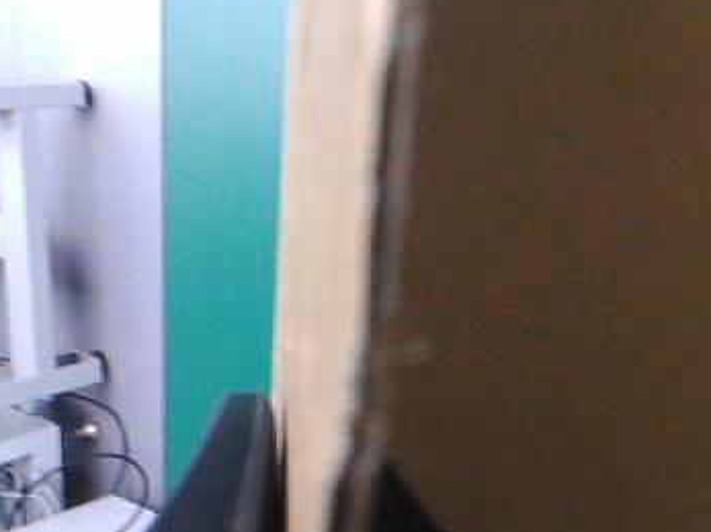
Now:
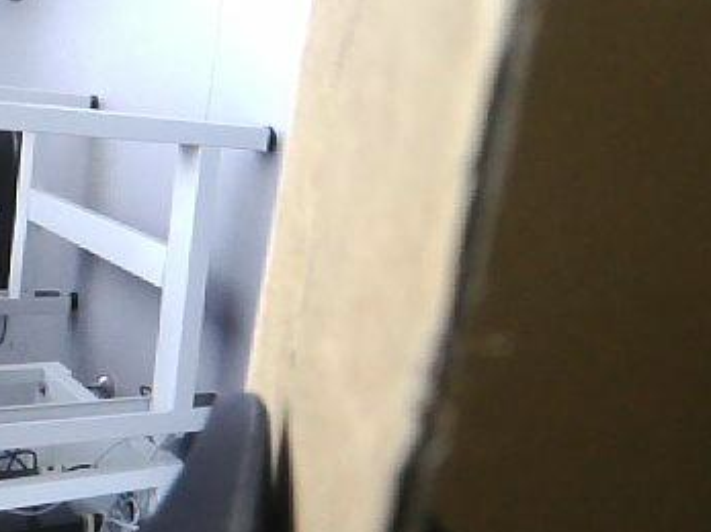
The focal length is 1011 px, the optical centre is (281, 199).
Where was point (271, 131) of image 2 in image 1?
[86, 86]
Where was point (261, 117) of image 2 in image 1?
[71, 72]
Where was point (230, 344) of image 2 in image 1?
[82, 302]
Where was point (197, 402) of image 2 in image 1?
[60, 363]
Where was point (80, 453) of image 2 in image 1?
out of view
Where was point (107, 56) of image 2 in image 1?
out of view
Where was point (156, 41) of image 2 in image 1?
out of view
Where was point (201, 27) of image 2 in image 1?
out of view
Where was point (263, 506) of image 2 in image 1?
on the gripper
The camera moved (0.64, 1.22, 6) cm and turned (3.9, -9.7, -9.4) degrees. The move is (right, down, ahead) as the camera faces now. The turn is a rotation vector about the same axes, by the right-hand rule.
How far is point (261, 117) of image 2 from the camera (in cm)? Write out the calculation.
In image 1: (71, 72)
Lens distortion: small
Corrected for the turn = (71, 72) rotated by (-3.9, 9.7, 9.4) degrees = (262, 125)
Parallax in y = 125 − 117 = 8 px, too small to triangulate
Estimated depth ≈ 199.2 cm
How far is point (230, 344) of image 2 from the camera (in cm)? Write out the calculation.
In image 1: (82, 302)
Lens distortion: small
Corrected for the turn = (82, 302) rotated by (-3.9, 9.7, 9.4) degrees = (235, 349)
Parallax in x = 235 − 230 = 5 px, too small to triangulate
Estimated depth ≈ 202.9 cm
